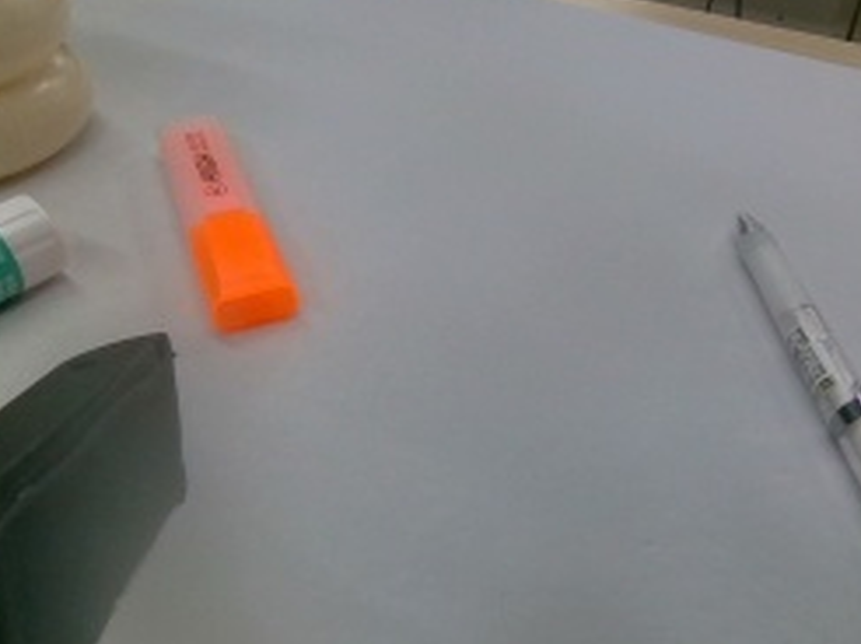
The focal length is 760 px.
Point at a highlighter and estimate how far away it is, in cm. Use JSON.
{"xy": [246, 281], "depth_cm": 20.8}
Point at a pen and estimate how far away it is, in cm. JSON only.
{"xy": [848, 411], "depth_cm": 18.1}
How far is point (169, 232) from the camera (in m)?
0.249
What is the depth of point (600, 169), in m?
0.286
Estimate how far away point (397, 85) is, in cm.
34.3
